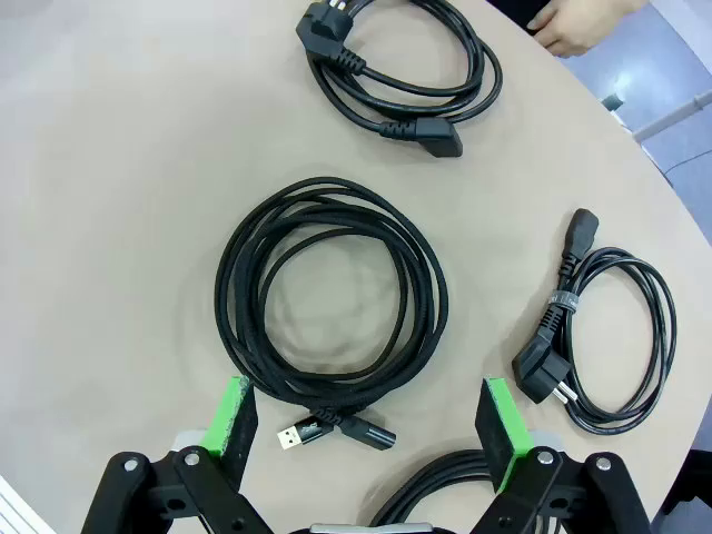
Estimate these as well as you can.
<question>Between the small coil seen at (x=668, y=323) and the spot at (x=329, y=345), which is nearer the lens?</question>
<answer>Should be the spot at (x=329, y=345).</answer>
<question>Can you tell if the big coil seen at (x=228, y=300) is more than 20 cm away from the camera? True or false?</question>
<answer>true</answer>
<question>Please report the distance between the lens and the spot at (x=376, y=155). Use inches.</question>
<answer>Approximately 10.7 in.</answer>
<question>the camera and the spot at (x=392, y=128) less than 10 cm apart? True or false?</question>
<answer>false</answer>
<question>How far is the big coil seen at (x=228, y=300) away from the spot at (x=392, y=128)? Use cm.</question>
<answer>15.4 cm or so.</answer>
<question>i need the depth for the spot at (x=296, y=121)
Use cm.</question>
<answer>Roughly 26.4 cm from the viewpoint.</answer>
